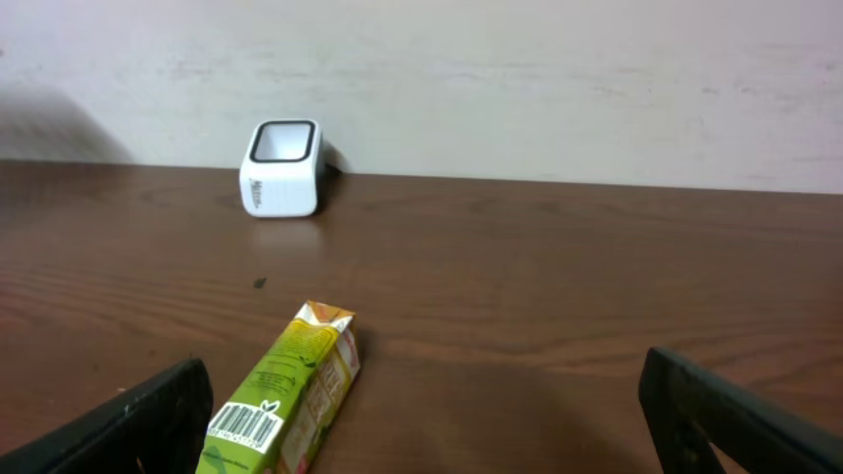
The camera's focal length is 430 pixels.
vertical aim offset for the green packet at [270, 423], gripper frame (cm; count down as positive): +10.1
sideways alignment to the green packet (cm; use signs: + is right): -7.3
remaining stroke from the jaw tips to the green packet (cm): 8.0
